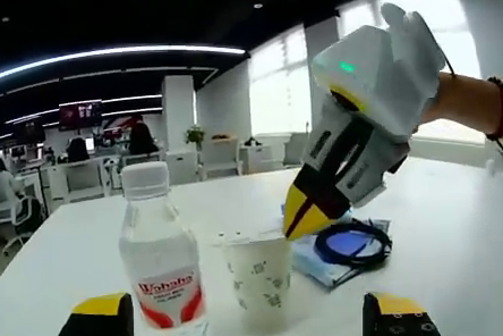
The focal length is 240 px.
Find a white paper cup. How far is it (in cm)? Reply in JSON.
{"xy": [259, 263], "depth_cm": 21.3}
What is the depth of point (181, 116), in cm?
551.6
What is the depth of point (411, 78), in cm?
10.4
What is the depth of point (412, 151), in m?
2.066
